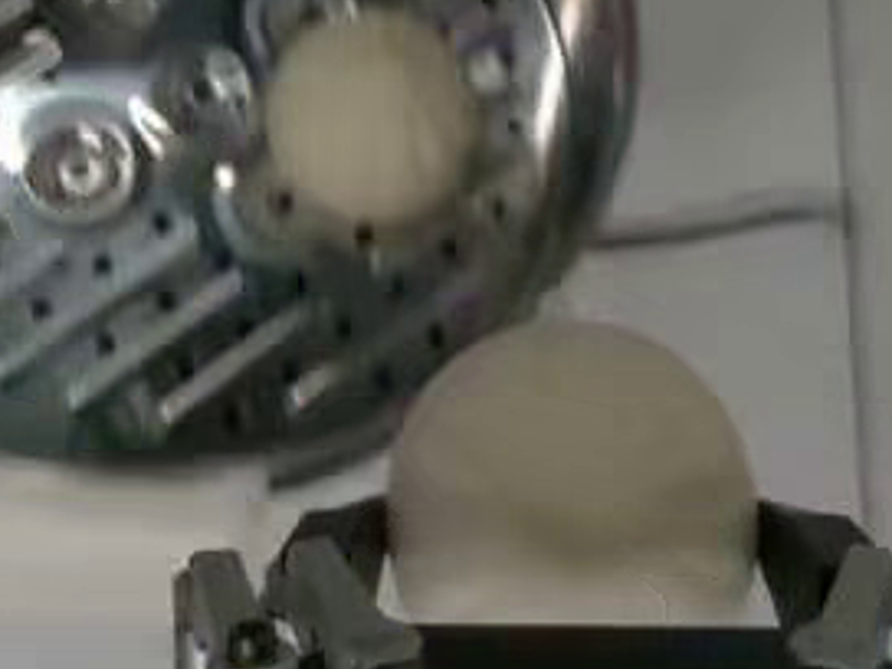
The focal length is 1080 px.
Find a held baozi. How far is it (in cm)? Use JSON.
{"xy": [562, 470], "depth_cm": 22.4}
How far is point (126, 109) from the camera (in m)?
0.39
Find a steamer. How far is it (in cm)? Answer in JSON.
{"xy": [129, 44], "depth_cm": 39.5}
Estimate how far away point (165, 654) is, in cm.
47.6
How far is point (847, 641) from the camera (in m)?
0.16
